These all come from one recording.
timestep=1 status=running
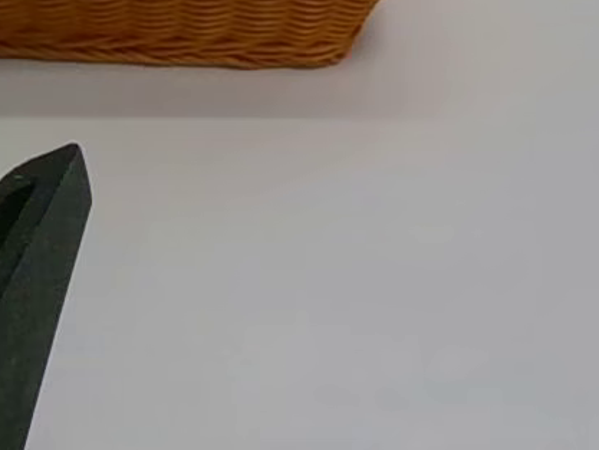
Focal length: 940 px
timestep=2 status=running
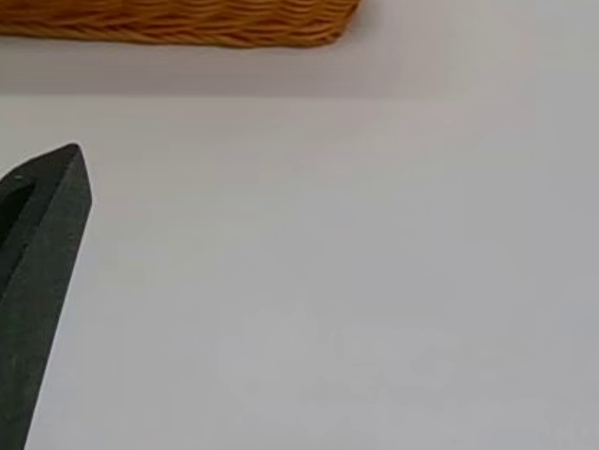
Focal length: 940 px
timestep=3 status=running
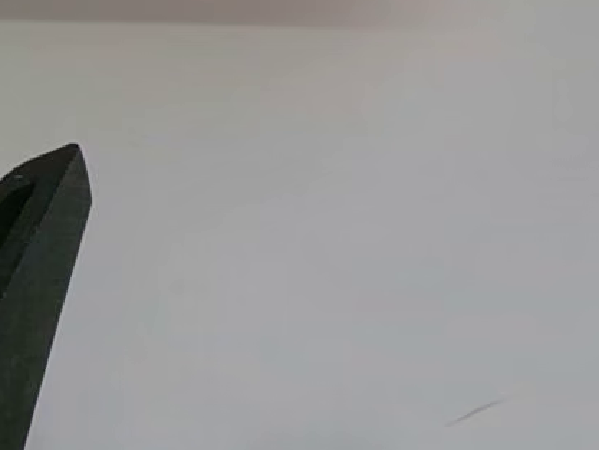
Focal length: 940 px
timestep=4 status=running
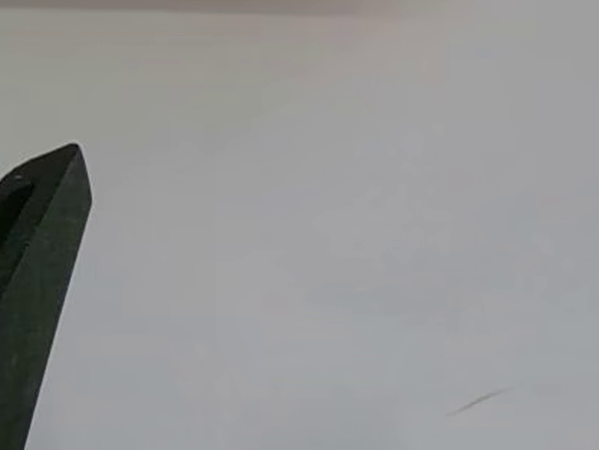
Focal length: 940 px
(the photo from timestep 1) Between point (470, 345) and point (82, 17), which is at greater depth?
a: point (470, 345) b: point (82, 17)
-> b: point (82, 17)
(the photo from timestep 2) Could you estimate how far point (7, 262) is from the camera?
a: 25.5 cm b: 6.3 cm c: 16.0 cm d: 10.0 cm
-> d: 10.0 cm
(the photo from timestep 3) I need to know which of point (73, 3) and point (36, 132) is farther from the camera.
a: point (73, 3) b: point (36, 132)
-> a: point (73, 3)
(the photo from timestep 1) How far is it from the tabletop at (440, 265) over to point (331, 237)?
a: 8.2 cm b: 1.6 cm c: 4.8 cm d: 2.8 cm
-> c: 4.8 cm
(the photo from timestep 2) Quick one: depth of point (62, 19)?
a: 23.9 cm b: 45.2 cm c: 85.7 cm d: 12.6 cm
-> b: 45.2 cm
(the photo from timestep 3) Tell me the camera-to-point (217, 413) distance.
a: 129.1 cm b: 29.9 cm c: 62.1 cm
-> b: 29.9 cm
